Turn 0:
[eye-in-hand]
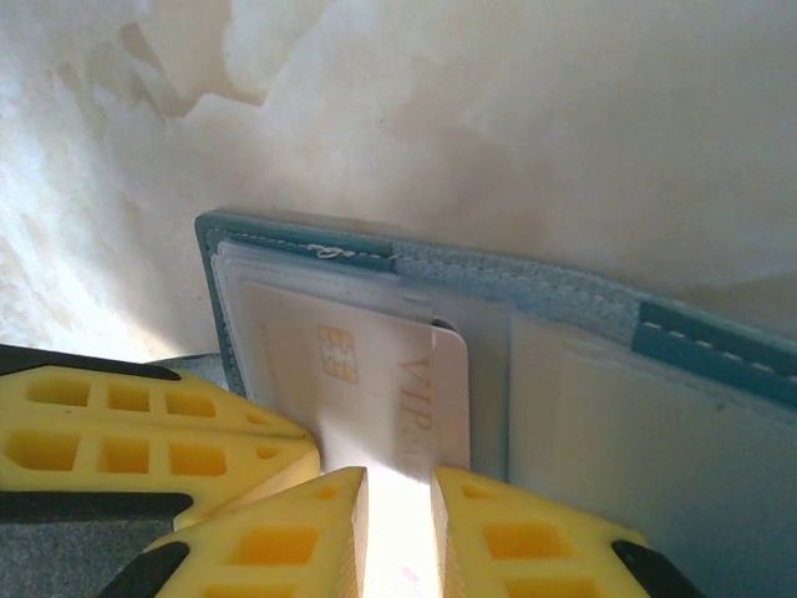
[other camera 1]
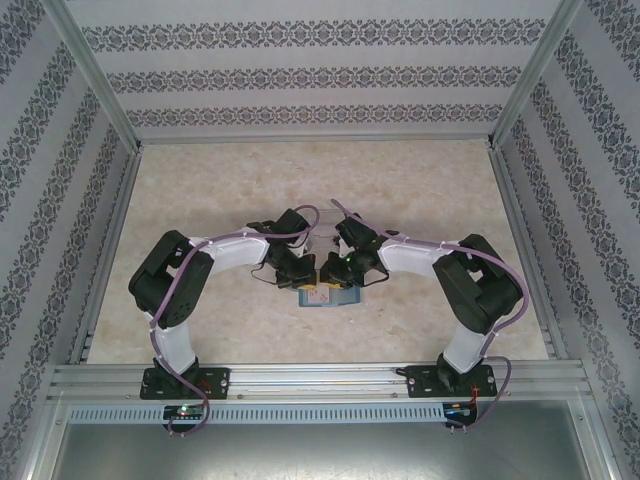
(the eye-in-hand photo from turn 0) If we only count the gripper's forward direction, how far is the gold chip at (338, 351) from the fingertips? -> around 14 mm
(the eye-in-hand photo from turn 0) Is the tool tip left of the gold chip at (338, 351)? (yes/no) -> no
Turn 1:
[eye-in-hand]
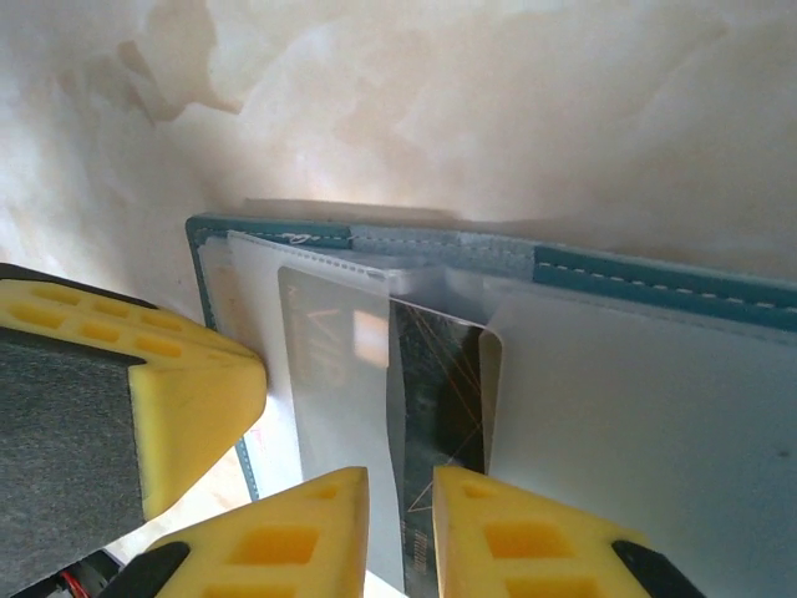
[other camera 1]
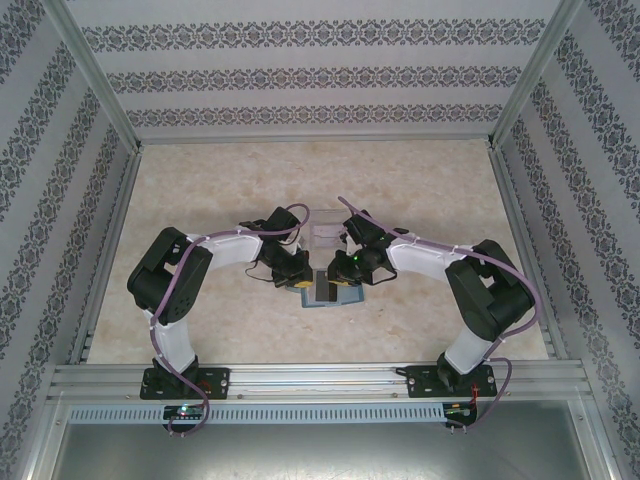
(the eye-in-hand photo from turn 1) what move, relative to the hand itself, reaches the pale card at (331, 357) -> 16 mm left; 11 mm up; 30 mm forward
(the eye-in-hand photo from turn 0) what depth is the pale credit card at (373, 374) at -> around 93 mm
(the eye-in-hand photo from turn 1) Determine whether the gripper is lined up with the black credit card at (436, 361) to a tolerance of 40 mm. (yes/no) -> yes
